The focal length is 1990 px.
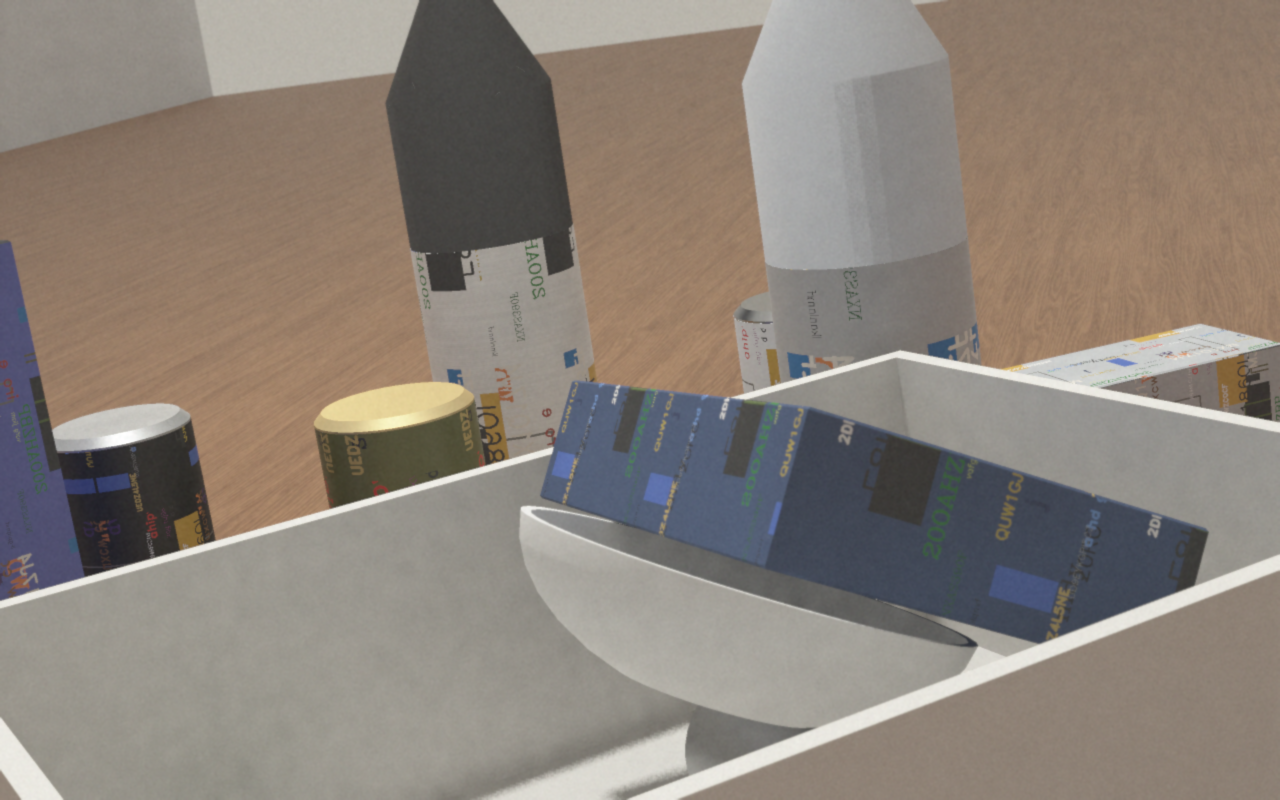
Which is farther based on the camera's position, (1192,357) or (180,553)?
(1192,357)

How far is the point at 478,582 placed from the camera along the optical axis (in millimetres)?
731

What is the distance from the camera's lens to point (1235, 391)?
37.47 inches

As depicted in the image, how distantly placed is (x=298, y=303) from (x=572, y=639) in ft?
3.962

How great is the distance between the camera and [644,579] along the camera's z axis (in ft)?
1.697

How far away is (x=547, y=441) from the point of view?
3.441ft

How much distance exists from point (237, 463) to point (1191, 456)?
0.782m

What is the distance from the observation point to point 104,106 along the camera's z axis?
511.4cm

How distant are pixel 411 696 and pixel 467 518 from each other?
0.068m

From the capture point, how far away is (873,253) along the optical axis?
0.822m

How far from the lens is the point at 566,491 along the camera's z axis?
2.229ft

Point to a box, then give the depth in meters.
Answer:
(865, 510), 0.521 meters

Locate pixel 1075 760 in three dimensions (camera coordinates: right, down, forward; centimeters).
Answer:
(10.7, 8.9, 49.0)

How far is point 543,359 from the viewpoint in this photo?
40.97 inches

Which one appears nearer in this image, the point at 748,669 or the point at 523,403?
the point at 748,669

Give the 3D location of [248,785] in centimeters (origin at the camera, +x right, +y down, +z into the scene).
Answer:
(-13.7, 13.5, 69.8)

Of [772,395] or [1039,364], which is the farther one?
[1039,364]

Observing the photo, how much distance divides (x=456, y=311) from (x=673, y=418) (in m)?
0.447
